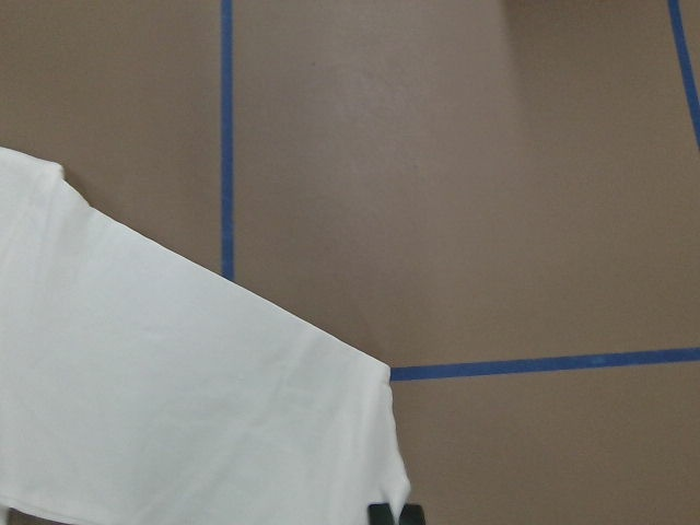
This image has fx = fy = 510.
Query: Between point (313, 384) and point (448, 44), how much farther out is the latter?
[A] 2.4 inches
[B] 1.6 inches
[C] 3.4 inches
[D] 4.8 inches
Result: C
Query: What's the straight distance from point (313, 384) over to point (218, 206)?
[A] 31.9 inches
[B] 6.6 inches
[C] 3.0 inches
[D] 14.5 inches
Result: B
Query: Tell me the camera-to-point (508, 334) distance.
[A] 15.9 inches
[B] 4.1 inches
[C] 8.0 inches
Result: A
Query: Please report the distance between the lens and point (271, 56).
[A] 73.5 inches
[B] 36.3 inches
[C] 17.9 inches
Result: C
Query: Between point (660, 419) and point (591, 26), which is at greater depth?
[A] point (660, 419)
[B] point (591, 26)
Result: B
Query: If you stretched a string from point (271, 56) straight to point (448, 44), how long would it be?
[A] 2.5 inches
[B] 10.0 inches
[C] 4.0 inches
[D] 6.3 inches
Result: D
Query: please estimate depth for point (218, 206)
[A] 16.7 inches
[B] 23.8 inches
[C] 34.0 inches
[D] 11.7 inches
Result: A
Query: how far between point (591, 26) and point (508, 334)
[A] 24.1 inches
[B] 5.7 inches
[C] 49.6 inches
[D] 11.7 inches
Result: D
